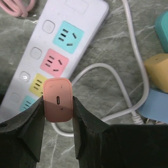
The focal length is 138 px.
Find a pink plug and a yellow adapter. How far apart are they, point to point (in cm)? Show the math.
Pink plug: at (58, 99), depth ≈ 13.1 cm
Yellow adapter: at (159, 72), depth ≈ 16.9 cm
Gap across the image ≈ 12.7 cm
Depth gap = 16.9 - 13.1 = 3.8 cm
Distance = √(gap across the image² + depth gap²) = √(12.7² + 3.8²) = 13.3 cm
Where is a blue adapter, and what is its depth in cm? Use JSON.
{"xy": [157, 105], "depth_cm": 19.2}
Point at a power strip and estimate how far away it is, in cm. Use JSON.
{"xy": [40, 52], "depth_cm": 20.2}
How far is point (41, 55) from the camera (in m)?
0.203
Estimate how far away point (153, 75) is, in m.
0.184
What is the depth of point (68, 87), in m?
0.130
